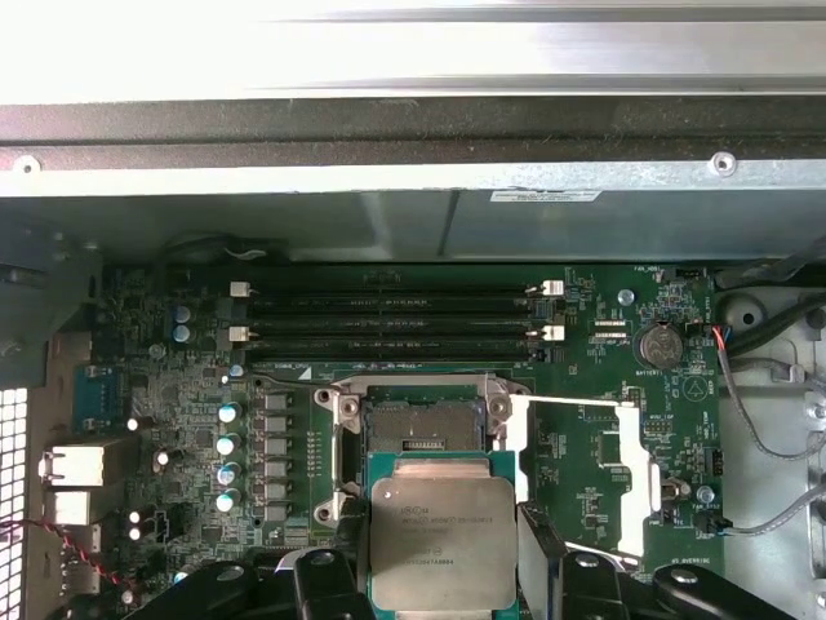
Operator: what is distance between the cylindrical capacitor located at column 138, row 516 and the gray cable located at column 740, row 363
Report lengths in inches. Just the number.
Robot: 11.9
